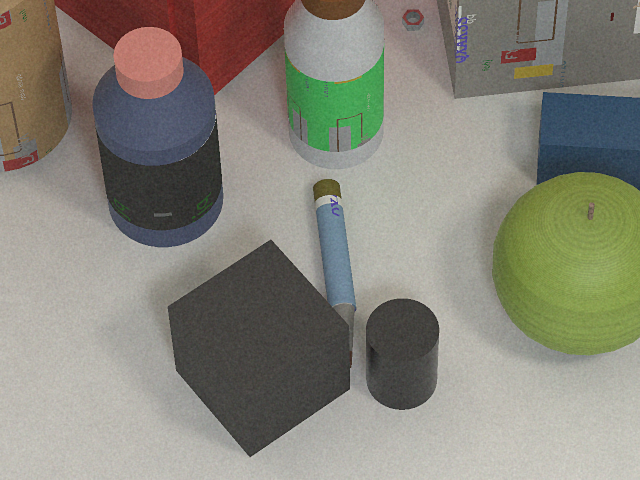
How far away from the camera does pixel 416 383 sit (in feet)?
3.682

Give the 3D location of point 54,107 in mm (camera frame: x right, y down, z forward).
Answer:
(-126, -63, 1193)

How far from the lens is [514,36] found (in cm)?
119.5

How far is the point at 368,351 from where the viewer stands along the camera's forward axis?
1117mm

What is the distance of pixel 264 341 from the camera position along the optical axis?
1095 millimetres

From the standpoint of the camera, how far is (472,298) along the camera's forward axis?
1.172 metres

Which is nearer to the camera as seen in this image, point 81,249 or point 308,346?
point 308,346

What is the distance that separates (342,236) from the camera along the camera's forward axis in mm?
1178

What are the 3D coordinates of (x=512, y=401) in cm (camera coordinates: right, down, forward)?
(8.7, 7.3, 114.2)

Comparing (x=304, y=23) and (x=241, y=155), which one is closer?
(x=304, y=23)

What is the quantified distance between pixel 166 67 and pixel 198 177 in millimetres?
70

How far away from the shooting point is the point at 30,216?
1.201m

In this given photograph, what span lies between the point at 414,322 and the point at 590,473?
0.341 ft

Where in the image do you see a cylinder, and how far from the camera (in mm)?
[402,353], 1106 mm

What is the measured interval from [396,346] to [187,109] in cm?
14.1

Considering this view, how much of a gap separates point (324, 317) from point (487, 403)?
0.093 m

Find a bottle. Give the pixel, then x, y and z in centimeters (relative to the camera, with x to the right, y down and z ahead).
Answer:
(158, 141), at (-7.2, -4.4, 112.1)

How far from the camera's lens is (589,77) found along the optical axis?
4.038ft
